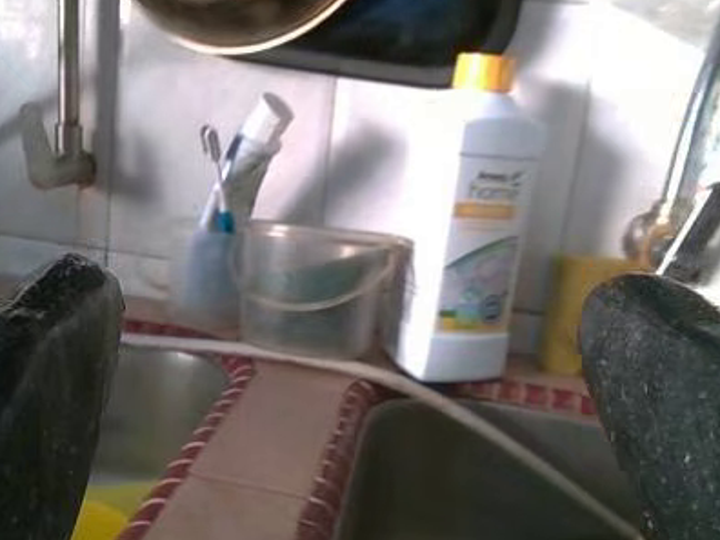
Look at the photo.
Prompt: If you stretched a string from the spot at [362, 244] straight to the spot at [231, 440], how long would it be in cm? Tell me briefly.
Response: Around 16.7 centimetres, point to point.

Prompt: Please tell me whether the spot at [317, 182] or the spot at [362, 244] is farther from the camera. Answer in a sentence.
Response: That would be the spot at [317, 182].

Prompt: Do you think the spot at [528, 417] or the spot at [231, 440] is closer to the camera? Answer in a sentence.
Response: It's the spot at [231, 440].

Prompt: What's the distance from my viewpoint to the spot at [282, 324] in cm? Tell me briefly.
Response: Looks like 50.8 centimetres.

